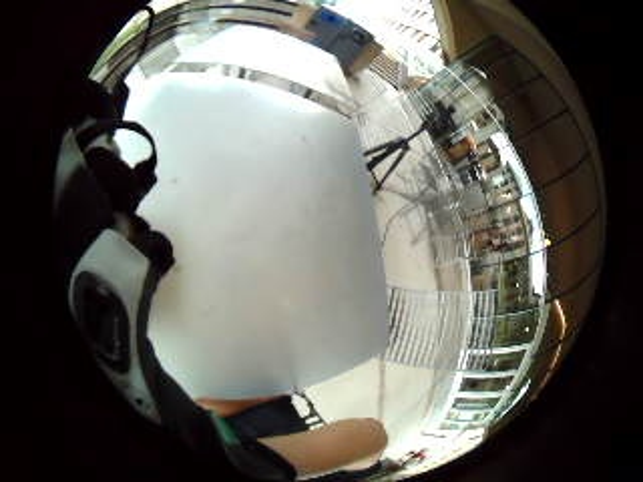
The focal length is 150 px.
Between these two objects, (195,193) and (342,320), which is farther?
(342,320)

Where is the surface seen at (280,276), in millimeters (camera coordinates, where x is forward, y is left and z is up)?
(370, 118, -113)

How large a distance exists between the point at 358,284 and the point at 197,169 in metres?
0.598

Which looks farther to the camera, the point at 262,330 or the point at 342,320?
the point at 342,320

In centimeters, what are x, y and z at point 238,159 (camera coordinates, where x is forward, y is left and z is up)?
(37.5, 25.7, 21.1)

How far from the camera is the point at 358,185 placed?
1.965ft

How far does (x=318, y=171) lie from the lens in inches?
20.23

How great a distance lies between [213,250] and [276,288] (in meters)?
0.178

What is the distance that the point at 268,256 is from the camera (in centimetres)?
36.6

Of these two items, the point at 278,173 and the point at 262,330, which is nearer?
the point at 262,330

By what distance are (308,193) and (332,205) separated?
0.092m

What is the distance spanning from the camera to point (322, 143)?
559 millimetres

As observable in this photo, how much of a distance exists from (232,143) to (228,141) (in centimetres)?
1.6

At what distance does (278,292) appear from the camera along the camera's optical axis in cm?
35.7

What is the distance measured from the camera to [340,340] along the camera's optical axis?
0.406 metres

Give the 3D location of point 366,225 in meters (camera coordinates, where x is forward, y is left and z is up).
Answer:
(0.568, -0.153, 0.023)

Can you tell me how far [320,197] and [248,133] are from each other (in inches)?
12.96

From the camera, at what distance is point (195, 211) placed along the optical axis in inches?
11.55

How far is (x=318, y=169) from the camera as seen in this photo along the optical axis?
20.33 inches

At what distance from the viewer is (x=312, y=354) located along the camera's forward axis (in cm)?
35.2

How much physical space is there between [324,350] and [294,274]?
25.0cm
